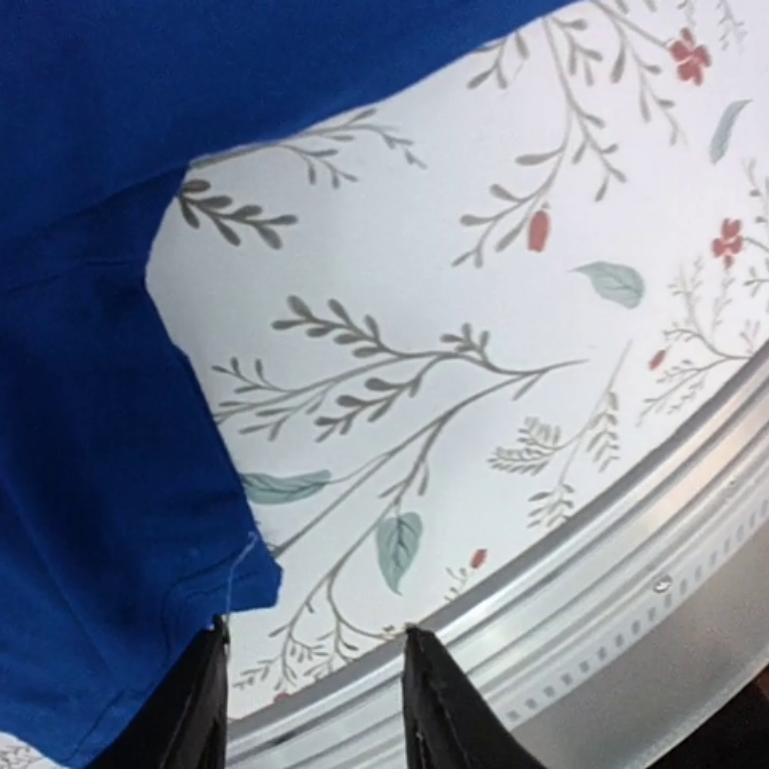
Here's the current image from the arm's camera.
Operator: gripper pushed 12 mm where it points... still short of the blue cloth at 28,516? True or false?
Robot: true
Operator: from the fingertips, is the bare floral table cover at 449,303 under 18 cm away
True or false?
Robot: true
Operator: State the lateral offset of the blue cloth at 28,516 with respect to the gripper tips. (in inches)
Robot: 2.7 to the left
